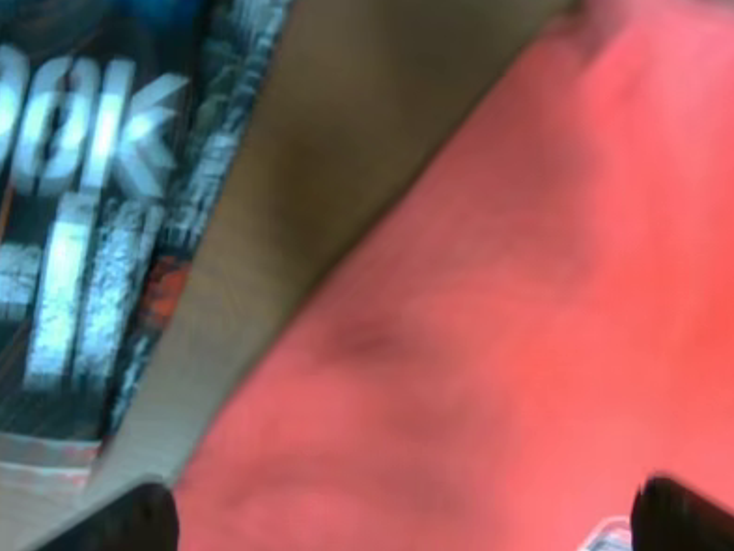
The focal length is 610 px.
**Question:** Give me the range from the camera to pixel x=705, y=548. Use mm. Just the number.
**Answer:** 70

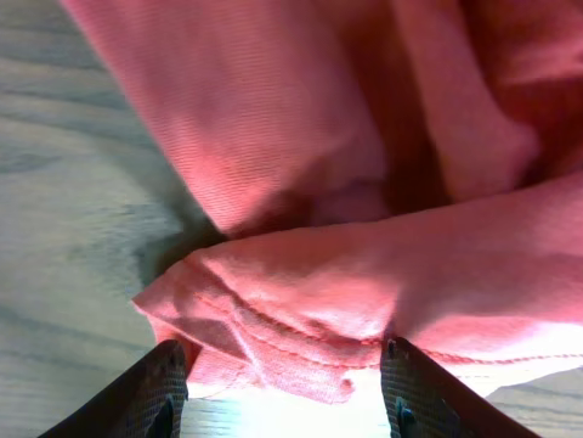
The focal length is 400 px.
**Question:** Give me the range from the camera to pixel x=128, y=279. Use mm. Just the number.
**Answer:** 122

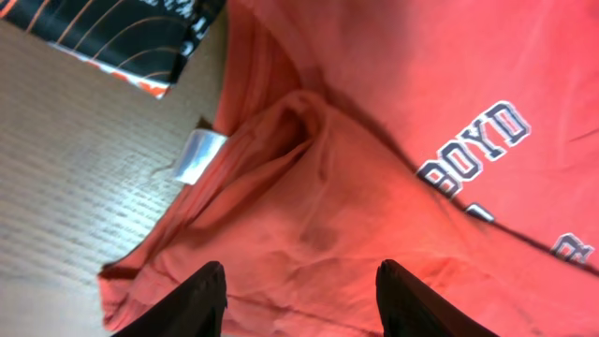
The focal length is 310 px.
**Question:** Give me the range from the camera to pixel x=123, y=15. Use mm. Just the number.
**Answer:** 127

